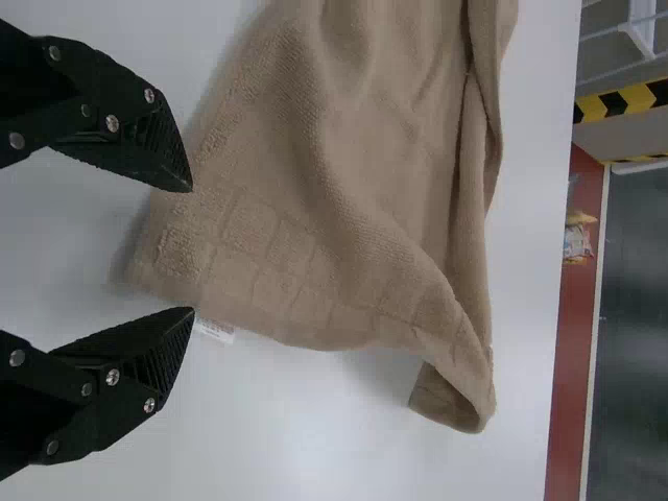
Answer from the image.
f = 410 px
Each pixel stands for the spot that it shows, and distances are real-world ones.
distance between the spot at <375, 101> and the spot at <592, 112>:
219.0 centimeters.
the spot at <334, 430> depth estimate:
28.2 centimeters.
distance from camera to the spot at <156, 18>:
20.6 centimeters.
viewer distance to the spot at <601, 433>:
272.3 centimeters.
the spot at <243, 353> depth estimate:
24.0 centimeters.
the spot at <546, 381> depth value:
45.7 centimeters.
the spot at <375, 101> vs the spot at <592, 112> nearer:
The spot at <375, 101>.
